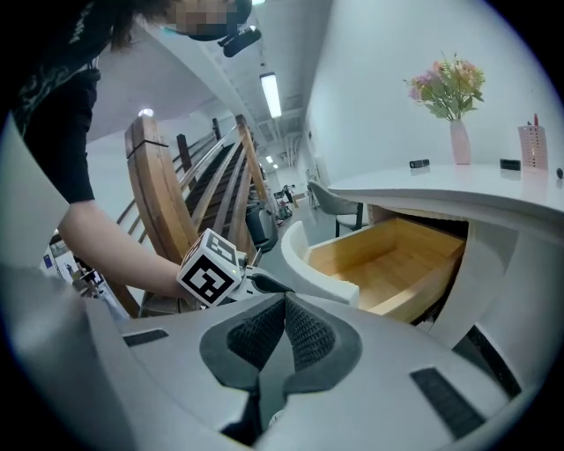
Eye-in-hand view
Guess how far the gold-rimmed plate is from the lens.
I don't see a gold-rimmed plate.

Which is the more distant of point [337, 155] and the open drawer?
point [337, 155]

